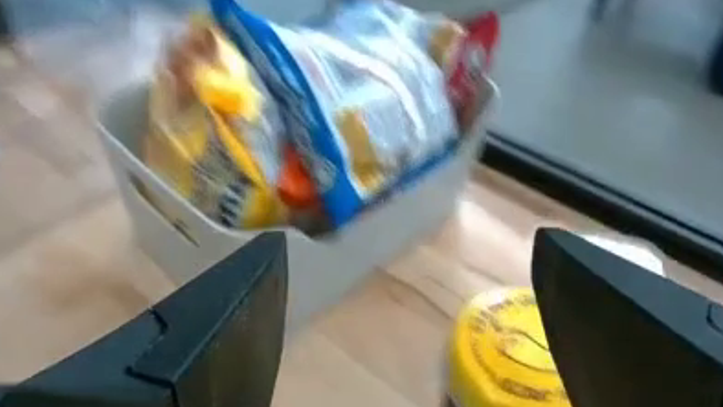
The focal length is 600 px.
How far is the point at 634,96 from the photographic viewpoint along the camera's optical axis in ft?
7.413

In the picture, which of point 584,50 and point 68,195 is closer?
point 68,195

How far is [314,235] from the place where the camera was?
0.937 feet

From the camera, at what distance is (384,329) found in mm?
312

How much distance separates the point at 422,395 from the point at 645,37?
2.850 meters

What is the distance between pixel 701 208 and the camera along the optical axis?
1.778 m

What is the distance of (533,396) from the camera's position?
165 mm

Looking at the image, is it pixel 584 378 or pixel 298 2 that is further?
pixel 298 2

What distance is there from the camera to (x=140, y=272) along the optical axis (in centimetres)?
32.7

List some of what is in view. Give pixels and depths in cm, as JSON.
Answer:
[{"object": "yellow-lidded jar", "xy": [514, 374], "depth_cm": 16.9}]

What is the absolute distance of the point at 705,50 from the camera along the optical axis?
8.608ft

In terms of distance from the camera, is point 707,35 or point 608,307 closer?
point 608,307

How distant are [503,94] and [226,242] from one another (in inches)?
81.69

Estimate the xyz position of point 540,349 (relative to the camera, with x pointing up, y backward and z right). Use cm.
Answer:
(-4.2, -17.5, 5.2)

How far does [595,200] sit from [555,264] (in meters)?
0.311

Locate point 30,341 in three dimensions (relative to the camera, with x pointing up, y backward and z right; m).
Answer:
(-0.066, -0.289, -0.158)

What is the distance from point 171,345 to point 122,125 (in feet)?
0.876

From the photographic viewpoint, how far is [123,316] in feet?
1.002
